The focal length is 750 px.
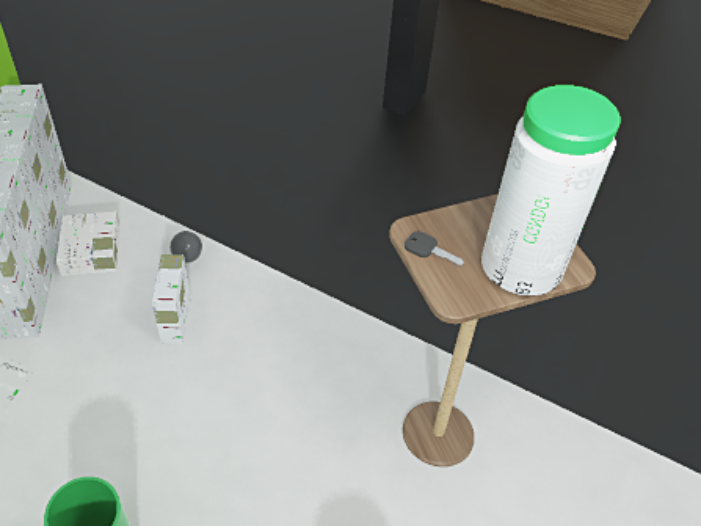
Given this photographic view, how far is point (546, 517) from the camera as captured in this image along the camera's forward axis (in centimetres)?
78.8

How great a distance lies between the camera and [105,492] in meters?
0.675

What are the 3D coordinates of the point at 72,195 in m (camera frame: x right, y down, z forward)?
(-0.404, -0.098, 1.055)

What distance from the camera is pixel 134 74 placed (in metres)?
2.725

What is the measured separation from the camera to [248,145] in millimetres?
2485

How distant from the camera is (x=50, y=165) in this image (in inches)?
37.96

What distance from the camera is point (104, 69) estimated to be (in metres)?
2.738

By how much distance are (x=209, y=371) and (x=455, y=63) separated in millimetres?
2222

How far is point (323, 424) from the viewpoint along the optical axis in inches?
33.01

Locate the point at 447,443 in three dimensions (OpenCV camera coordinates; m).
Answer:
(0.102, 0.192, 0.825)

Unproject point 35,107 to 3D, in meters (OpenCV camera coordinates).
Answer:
(-0.397, -0.196, 0.904)

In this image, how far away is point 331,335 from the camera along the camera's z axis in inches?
36.18

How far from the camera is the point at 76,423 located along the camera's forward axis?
2.682ft
